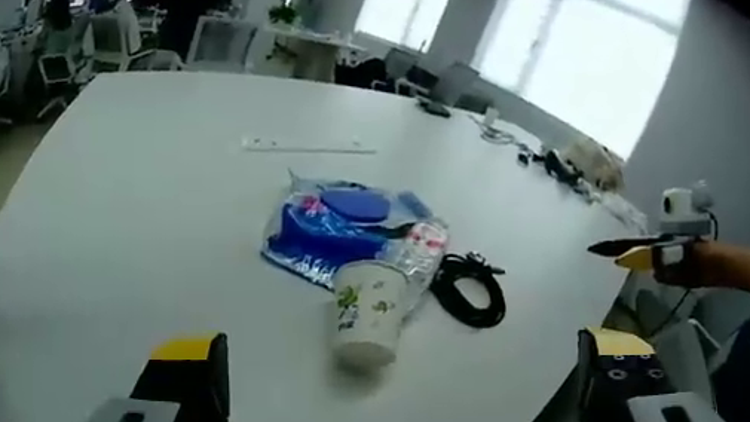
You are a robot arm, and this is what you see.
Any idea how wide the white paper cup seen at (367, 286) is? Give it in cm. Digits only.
5.6
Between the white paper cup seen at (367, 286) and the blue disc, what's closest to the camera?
white paper cup
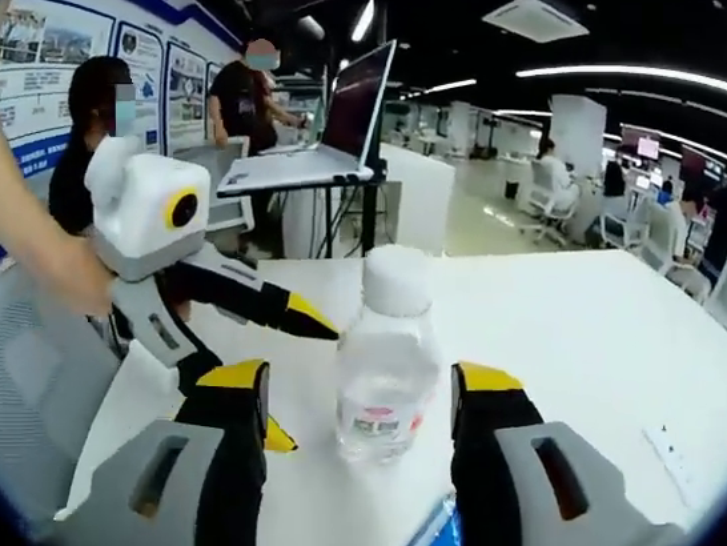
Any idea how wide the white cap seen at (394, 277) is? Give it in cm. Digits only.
2.8
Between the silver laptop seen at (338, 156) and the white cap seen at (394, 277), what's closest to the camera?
white cap
